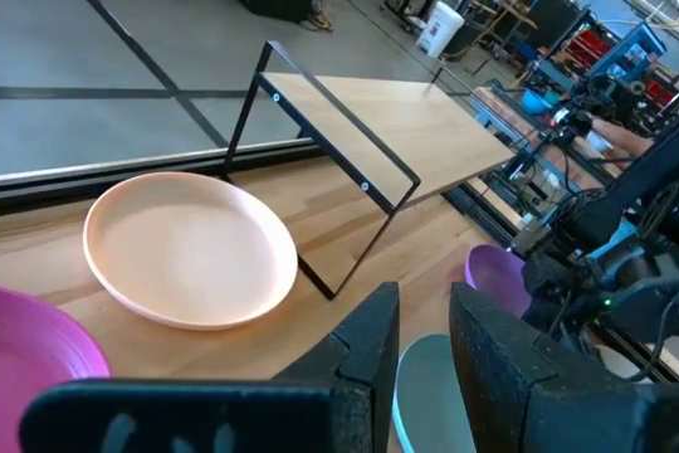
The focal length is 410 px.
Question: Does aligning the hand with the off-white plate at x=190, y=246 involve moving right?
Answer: No

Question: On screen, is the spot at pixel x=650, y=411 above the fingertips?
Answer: No

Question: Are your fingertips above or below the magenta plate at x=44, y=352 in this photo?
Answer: Above

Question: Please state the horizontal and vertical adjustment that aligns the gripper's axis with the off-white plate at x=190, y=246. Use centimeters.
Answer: 20.9 left, then 9.5 down

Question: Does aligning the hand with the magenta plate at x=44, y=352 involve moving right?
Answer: No

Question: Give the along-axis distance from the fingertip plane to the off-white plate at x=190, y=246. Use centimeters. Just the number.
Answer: 27.1

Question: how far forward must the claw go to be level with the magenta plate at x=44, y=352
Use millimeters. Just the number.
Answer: 123

